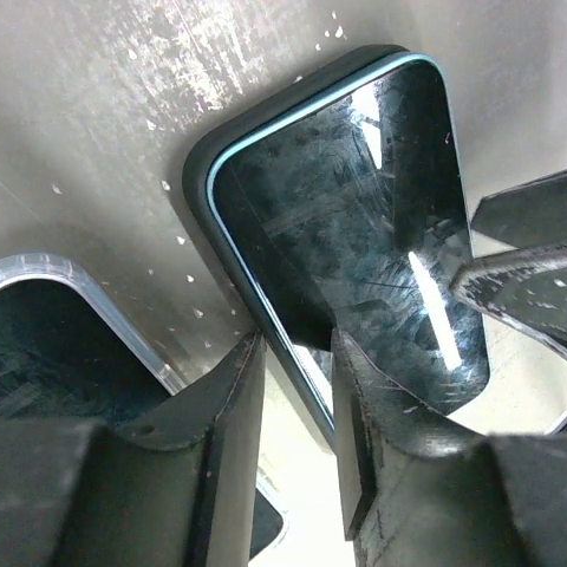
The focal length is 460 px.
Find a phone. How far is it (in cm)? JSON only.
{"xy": [325, 195], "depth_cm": 12.7}
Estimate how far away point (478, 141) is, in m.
0.165
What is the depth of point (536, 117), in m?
0.176
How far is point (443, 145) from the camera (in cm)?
13.8
